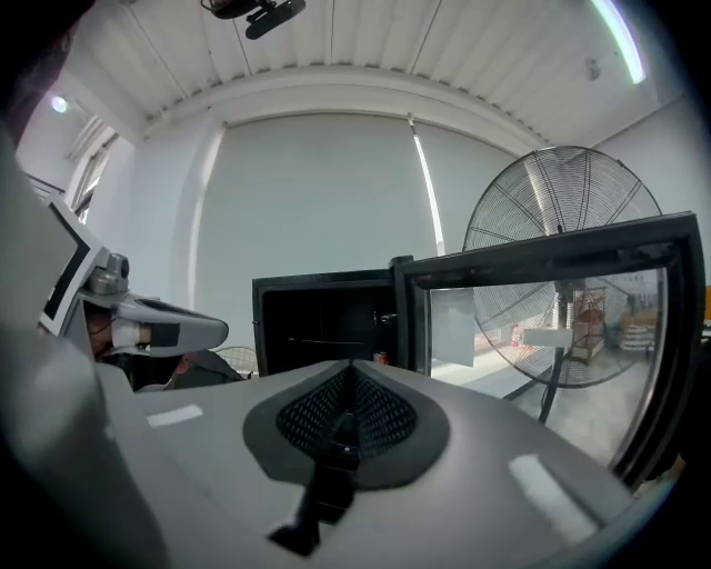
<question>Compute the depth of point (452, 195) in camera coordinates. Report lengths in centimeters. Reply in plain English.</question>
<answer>The distance from the camera to point (452, 195) is 105.8 centimeters.</answer>
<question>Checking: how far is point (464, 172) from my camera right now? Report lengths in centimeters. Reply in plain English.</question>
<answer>From where the picture was taken, point (464, 172) is about 107.8 centimeters away.</answer>
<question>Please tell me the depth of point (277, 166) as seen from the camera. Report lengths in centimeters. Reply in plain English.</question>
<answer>The distance from the camera to point (277, 166) is 102.3 centimeters.</answer>
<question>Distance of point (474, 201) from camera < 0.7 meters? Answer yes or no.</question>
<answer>No.</answer>
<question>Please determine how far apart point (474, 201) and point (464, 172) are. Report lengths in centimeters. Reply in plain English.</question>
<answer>As the crow flies, point (474, 201) to point (464, 172) is 26.6 centimeters.</answer>
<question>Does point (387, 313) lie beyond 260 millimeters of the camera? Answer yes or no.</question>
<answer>Yes.</answer>
